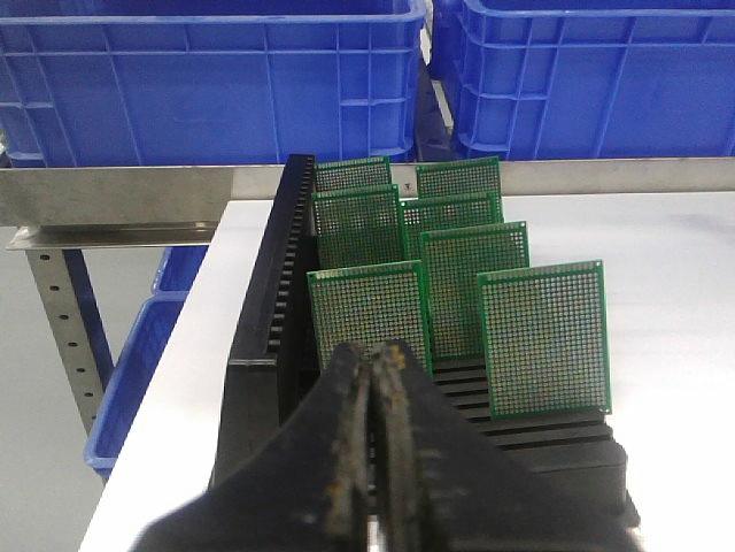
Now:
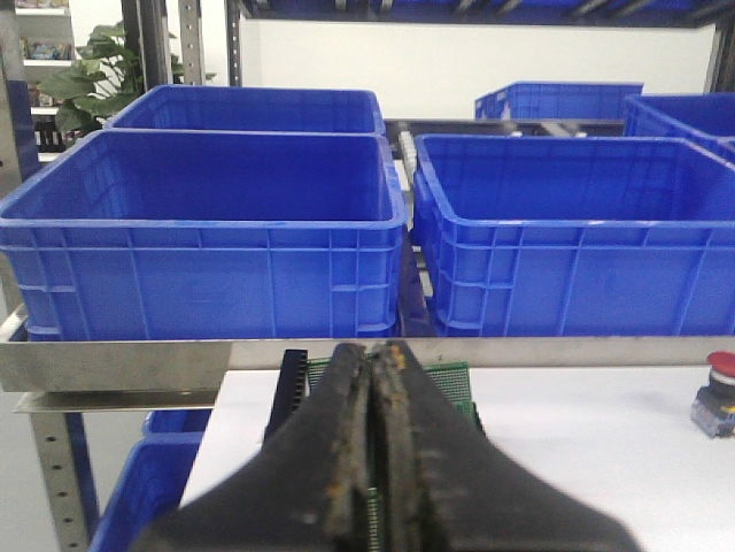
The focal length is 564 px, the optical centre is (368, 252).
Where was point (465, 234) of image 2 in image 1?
[496, 30]
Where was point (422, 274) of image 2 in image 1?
[441, 104]
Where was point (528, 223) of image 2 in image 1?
[570, 13]
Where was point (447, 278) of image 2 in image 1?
[472, 92]
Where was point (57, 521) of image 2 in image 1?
[70, 371]
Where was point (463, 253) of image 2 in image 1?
[492, 55]
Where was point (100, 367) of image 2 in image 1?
[92, 197]
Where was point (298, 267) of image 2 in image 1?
[301, 76]
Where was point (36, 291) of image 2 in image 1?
[11, 108]
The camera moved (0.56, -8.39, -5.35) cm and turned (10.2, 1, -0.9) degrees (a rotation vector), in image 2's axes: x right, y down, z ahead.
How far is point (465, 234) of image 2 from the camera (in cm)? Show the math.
In image 1: (496, 30)
Lens distortion: small
With the camera's turn undone = (496, 30) rotated by (-10.2, -1, 0.9) degrees = (482, 142)
Disparity in y = 142 - 234 = -92 px
Pixels from centre = 142 - 252 = -110 px
Depth = (focal length * move down - pixels from centre * move ahead) / disparity = (564 * (-8.39) - (-110) * (-5.35)) / (-92) = (-4731.96 - 588.5) / (-92) = -5320.46 / (-92) = 57.8 cm
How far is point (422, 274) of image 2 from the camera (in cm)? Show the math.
In image 1: (441, 104)
Lens distortion: small
With the camera's turn undone = (441, 104) rotated by (-10.2, -1, 0.9) degrees = (430, 209)
Disparity in y = 209 - 274 = -65 px
Pixels from centre = 209 - 252 = -43 px
Depth = (focal length * move down - pixels from centre * move ahead) / disparity = (564 * (-8.39) - (-43) * (-5.35)) / (-65) = (-4731.96 - 230.05) / (-65) = -4962.01 / (-65) = 76.3 cm
